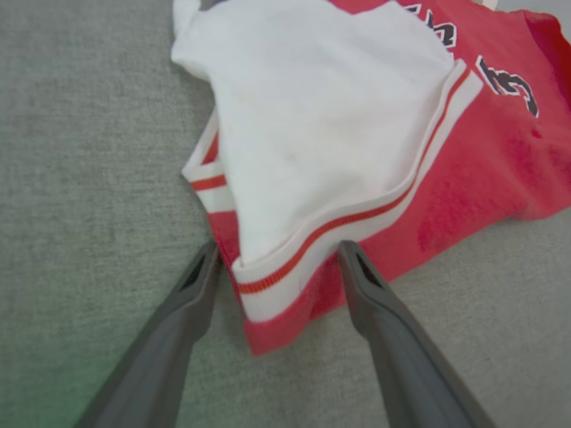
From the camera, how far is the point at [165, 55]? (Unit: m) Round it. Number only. 0.12
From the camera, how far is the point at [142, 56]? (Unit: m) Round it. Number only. 0.11
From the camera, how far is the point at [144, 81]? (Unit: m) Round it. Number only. 0.11
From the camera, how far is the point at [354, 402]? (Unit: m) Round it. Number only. 0.11
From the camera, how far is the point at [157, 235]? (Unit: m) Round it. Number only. 0.09
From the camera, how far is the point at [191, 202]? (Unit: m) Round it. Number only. 0.10
